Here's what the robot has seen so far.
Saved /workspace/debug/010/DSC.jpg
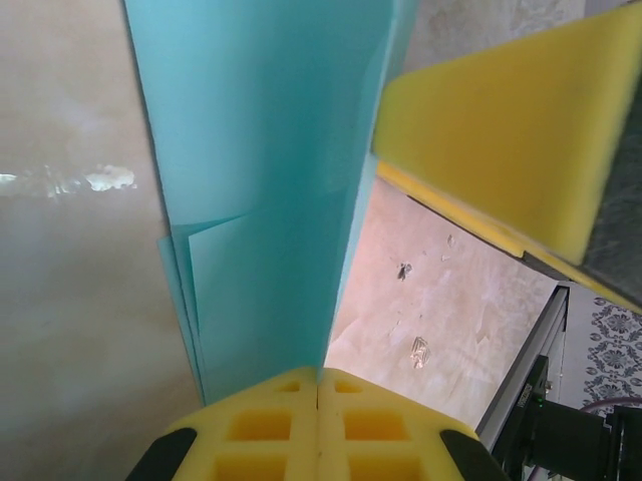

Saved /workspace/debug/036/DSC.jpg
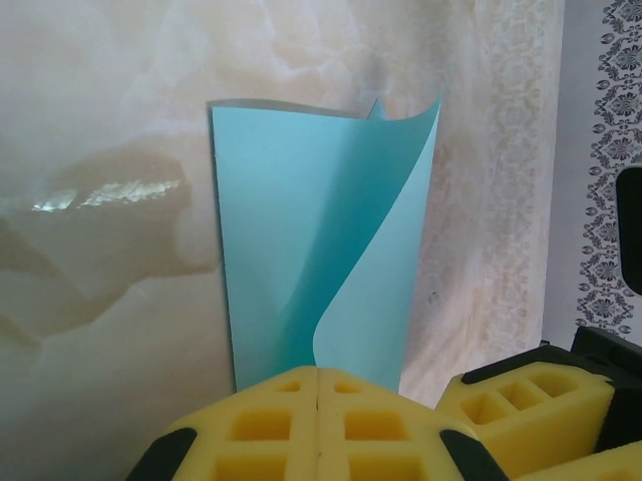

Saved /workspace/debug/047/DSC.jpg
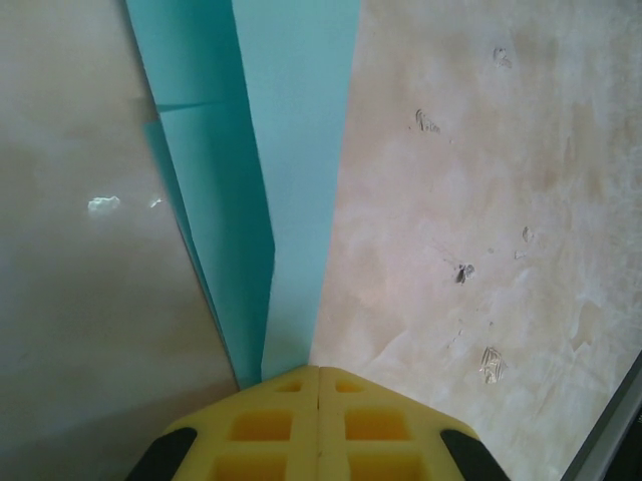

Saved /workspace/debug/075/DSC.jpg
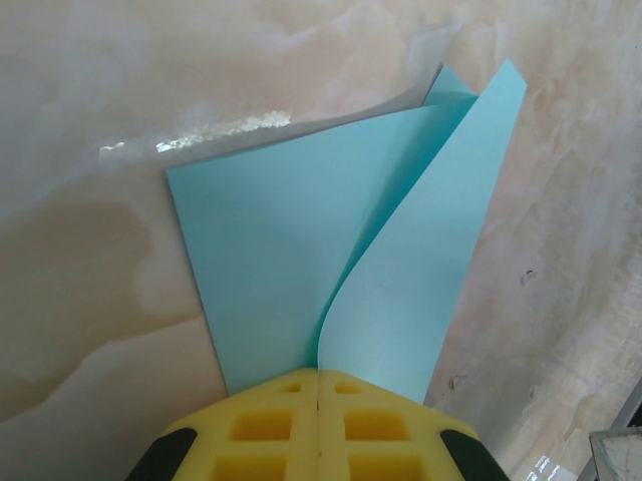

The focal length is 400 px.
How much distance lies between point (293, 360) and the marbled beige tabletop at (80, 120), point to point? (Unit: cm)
6.2 centimeters
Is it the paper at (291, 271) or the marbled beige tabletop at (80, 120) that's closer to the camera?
the marbled beige tabletop
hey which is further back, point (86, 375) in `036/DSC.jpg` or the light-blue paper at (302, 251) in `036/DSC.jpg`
the light-blue paper at (302, 251) in `036/DSC.jpg`
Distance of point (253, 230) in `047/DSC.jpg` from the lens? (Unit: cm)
8.1 centimeters
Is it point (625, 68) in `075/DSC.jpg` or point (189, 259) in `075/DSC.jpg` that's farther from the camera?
point (625, 68) in `075/DSC.jpg`
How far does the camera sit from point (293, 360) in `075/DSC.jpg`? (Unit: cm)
8.8 centimeters
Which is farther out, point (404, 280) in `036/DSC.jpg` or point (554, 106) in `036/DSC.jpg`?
point (554, 106) in `036/DSC.jpg`
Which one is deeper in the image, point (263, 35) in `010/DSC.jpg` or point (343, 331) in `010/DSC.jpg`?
point (343, 331) in `010/DSC.jpg`
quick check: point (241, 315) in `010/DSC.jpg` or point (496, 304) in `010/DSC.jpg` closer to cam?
point (241, 315) in `010/DSC.jpg`
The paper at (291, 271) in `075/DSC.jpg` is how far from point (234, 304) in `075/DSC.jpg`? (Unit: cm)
1.4 centimeters
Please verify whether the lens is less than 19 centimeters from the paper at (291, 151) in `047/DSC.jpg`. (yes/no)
yes
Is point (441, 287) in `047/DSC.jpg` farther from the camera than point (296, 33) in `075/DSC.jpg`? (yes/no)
yes
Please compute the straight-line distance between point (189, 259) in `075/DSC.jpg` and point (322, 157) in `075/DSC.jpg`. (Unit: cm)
3.3 centimeters
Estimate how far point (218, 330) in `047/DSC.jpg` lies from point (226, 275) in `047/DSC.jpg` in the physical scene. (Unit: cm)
1.1 centimeters
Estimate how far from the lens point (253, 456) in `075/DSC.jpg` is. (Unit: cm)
5.9 centimeters
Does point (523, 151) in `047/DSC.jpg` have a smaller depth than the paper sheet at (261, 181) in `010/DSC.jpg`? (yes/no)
no
